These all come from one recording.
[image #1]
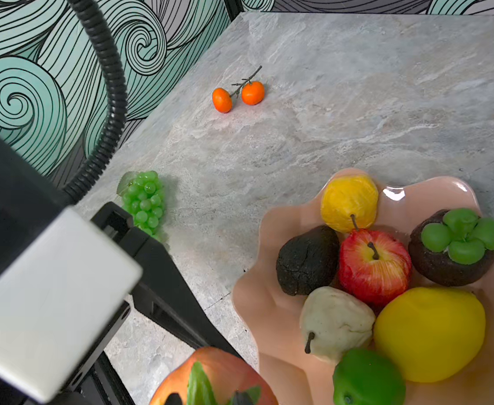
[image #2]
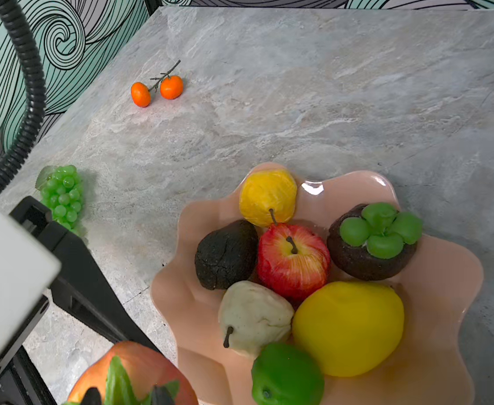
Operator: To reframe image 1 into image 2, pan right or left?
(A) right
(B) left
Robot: (A) right
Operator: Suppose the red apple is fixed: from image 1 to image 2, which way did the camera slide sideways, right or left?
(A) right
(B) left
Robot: (A) right
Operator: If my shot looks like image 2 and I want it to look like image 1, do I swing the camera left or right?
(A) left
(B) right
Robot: (A) left
